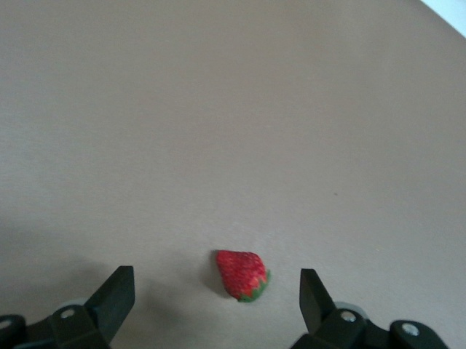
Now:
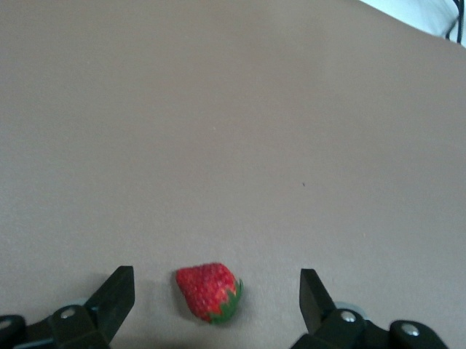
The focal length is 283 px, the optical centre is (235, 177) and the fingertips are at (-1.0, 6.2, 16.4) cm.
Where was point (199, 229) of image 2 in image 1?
[240, 217]
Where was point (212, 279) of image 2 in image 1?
[249, 268]
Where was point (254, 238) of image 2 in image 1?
[284, 235]
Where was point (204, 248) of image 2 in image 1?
[242, 235]
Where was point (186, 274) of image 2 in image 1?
[226, 257]
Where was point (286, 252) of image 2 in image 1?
[308, 252]
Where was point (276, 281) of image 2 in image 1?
[295, 274]
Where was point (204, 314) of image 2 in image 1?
[236, 293]
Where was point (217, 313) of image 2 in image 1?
[248, 295]
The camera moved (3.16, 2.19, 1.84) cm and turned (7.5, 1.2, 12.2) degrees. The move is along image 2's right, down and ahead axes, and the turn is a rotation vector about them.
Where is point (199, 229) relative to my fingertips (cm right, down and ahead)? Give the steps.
Same point in image 1: (240, 217)
Lens distortion: small
With the camera's turn undone = (240, 217) rotated by (-7.5, -1.2, -12.2) degrees = (247, 254)
Shift in x = 247 - 199 = 48 px
Pixels from centre = 247 - 235 = 12 px
Depth = (focal length × move right - pixels from centre × move ahead) / shift = (283 × 3.16 - 12 × 1.84) / 48 = (894.28 - 22.08) / 48 = 872.2 / 48 = 18.2 cm
Right of the camera = (x - centre x) × depth / focal length = (199 - 235) × 18.2 / 283 = -2.3 cm
Down from the camera = (y - centre y) × depth / focal length = (229 - 177) × 18.2 / 283 = 3.3 cm
Offset = (right, down, depth) - fingertips = (-2.3, 3.3, 18.2) - (-1.0, 6.2, 16.4) = (-1.3, -2.9, 1.8) cm
Would closing now pinch that exact spot? no
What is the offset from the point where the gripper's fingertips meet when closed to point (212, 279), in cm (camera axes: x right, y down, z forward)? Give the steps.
Same point in image 1: (249, 268)
Lens distortion: small
With the camera's turn undone = (249, 268) rotated by (-7.5, -1.2, -12.2) degrees = (268, 306)
Shift in x = 268 - 212 = 56 px
Pixels from centre = 268 - 235 = 33 px
Depth = (focal length × move right - pixels from centre × move ahead) / shift = (283 × 3.16 - 33 × 1.84) / 56 = (894.28 - 60.72) / 56 = 833.56 / 56 = 14.9 cm
Right of the camera = (x - centre x) × depth / focal length = (212 - 235) × 14.9 / 283 = -1.2 cm
Down from the camera = (y - centre y) × depth / focal length = (279 - 177) × 14.9 / 283 = 5.4 cm
Offset = (right, down, depth) - fingertips = (-1.2, 5.4, 14.9) - (-1.0, 6.2, 16.4) = (-0.2, -0.8, -1.5) cm
Would closing now pinch that exact spot? yes
